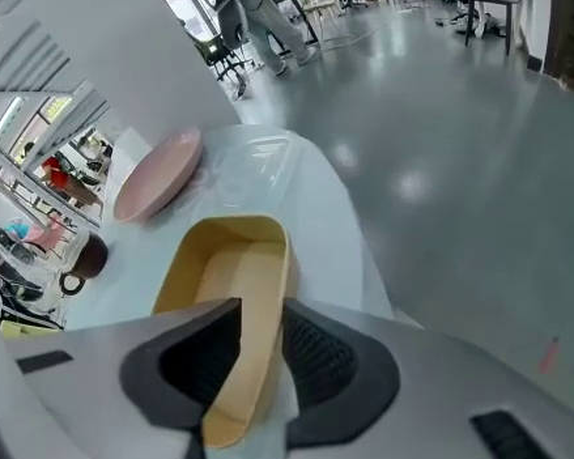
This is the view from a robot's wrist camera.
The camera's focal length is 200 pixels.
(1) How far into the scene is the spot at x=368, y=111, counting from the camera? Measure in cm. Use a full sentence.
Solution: Measured from the camera, the spot at x=368, y=111 is 107.6 cm away.
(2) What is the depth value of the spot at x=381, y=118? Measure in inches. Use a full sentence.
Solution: Looking through the camera, the spot at x=381, y=118 is about 40.3 in away.
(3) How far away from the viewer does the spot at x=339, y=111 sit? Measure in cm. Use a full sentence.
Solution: The spot at x=339, y=111 lies at roughly 115.8 cm from the camera.
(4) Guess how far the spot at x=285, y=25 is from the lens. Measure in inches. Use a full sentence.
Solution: The camera is separated from the spot at x=285, y=25 by 49.6 in.
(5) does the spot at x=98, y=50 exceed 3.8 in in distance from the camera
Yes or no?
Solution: Yes
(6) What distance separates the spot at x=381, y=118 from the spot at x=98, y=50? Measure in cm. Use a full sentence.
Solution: The actual distance between the spot at x=381, y=118 and the spot at x=98, y=50 is close to 130.1 cm.
